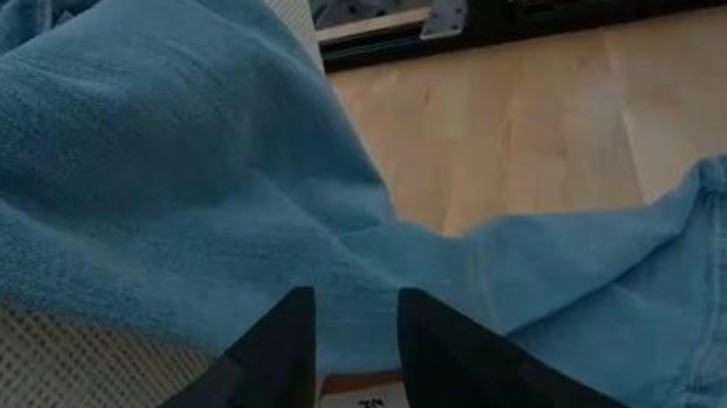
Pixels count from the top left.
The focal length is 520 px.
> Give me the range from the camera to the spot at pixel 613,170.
39.5 centimetres
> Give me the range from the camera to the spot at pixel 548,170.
41.4 centimetres
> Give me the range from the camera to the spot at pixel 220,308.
14.9 centimetres
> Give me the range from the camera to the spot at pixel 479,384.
6.9 centimetres
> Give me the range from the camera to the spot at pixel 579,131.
44.5 centimetres
